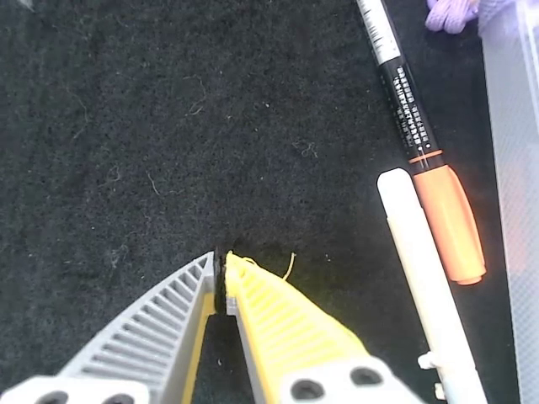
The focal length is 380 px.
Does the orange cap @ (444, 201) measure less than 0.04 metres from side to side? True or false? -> true
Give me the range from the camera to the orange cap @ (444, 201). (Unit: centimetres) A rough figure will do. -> 14 centimetres
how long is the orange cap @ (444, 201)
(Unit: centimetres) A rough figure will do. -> 4 centimetres
